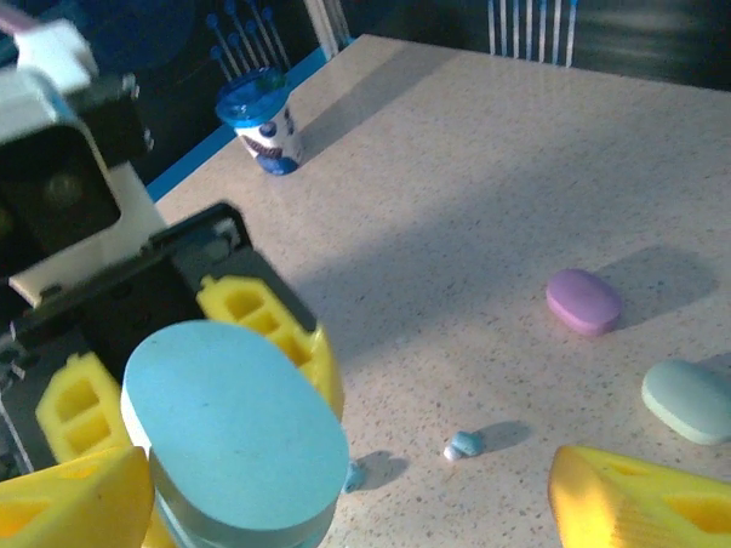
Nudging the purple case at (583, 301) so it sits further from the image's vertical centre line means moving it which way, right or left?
right
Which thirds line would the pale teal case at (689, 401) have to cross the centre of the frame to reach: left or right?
left
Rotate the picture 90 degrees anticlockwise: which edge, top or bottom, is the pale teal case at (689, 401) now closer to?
top
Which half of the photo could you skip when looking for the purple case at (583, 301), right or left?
left
